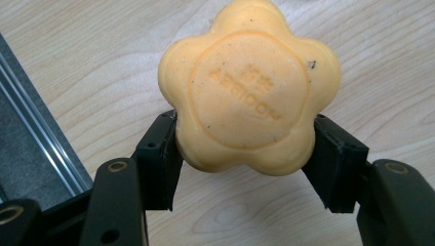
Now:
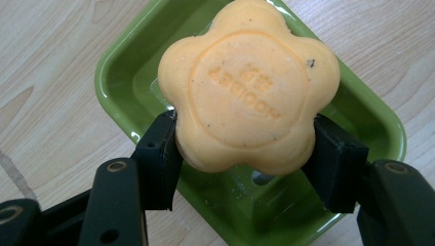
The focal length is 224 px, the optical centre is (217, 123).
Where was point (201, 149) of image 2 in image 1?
moved
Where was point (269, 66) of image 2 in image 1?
moved
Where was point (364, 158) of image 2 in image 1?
on the gripper
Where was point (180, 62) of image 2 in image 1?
moved
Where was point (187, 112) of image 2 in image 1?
moved
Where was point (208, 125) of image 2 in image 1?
moved
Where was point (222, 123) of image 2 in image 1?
moved
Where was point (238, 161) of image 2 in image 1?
on the gripper
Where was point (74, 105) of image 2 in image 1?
out of view
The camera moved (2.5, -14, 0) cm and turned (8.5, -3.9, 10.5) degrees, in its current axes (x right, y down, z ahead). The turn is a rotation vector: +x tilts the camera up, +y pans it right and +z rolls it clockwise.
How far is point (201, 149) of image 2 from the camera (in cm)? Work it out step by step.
Match in image 1: it moved, so can't triangulate
Depth ≈ 6.1 cm
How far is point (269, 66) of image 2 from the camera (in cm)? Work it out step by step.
Match in image 1: it moved, so can't triangulate
Depth ≈ 5.6 cm
